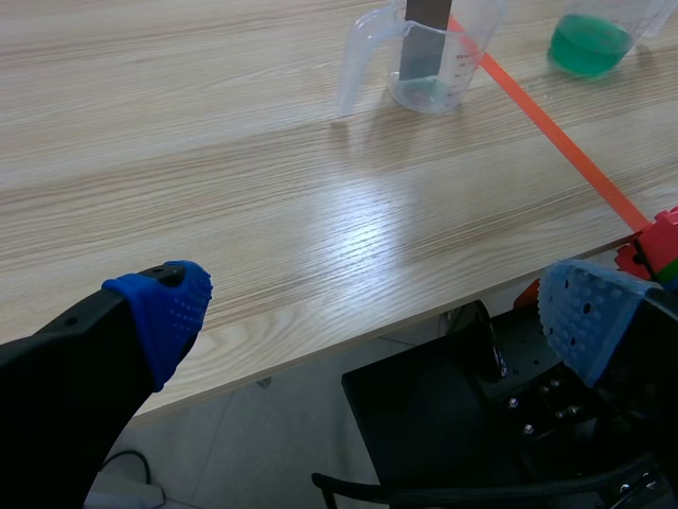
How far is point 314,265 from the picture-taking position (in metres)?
0.294

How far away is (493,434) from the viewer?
0.454 metres

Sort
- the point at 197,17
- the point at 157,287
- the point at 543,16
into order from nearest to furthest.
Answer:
the point at 157,287 < the point at 197,17 < the point at 543,16

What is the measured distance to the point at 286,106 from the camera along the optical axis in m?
0.382

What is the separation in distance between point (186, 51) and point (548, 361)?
527 millimetres

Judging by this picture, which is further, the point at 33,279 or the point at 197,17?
the point at 197,17

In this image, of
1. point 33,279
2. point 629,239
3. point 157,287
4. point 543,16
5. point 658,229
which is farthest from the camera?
point 543,16

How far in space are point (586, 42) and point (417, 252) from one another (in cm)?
30.4

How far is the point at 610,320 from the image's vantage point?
0.288 ft

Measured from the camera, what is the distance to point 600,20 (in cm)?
39.4

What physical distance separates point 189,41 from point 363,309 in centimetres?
34.3

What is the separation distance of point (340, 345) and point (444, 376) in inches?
10.50

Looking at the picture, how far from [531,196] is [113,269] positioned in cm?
32.3

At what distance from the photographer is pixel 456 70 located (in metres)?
0.346

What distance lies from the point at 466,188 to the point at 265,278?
0.591ft

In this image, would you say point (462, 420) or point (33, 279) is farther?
point (462, 420)

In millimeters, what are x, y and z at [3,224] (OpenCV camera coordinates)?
(-243, -28, 295)

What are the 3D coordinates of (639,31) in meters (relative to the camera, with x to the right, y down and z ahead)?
(0.290, -0.227, 0.403)

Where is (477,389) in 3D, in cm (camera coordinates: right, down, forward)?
(15.6, 14.6, 48.0)

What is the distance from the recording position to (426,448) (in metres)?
0.455

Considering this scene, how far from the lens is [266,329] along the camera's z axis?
267 millimetres

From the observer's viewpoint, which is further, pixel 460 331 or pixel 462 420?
pixel 460 331

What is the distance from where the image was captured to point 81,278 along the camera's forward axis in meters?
0.277
